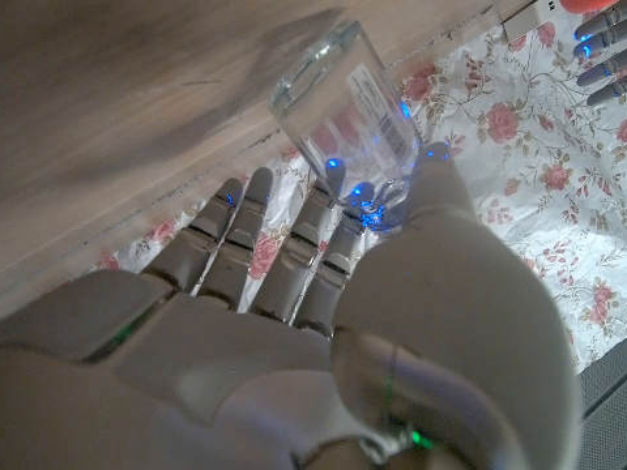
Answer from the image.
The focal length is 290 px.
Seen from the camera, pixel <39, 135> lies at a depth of 8.5cm.
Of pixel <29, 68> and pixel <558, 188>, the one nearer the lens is pixel <29, 68>.
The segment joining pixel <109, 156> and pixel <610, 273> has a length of 107.3cm.
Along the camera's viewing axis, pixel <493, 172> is 66.1cm out.
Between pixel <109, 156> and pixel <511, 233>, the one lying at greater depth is pixel <511, 233>.
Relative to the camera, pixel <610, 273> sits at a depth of 76.8cm.
